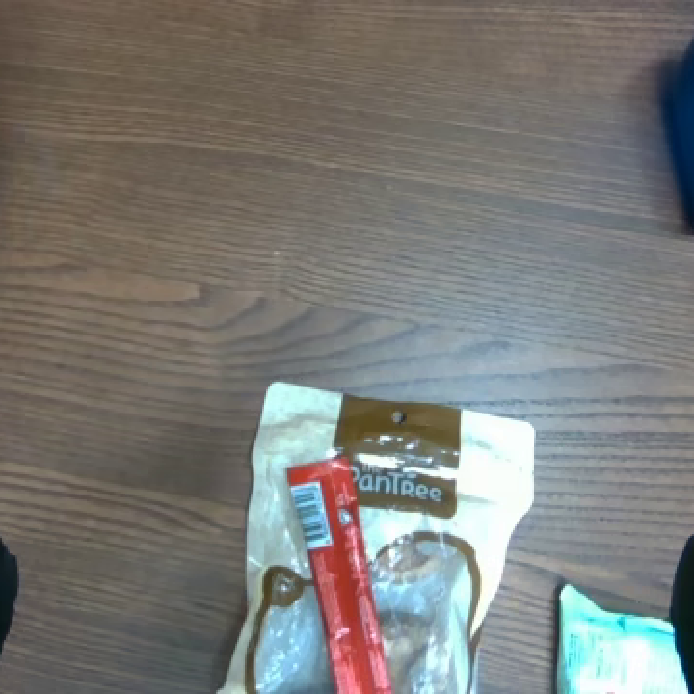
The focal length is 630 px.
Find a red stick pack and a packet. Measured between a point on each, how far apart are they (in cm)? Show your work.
Red stick pack: pixel (322, 482), depth ≈ 32.6 cm
Packet: pixel (442, 459), depth ≈ 34.2 cm
Gap across the image ≈ 6.6 cm
Depth gap = 34.2 - 32.6 = 1.6 cm
Total distance = √(gap across the image² + depth gap²) = √(6.6² + 1.6²) = 6.8 cm
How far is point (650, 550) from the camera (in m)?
0.354
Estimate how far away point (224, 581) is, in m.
0.347
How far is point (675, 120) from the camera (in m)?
0.393
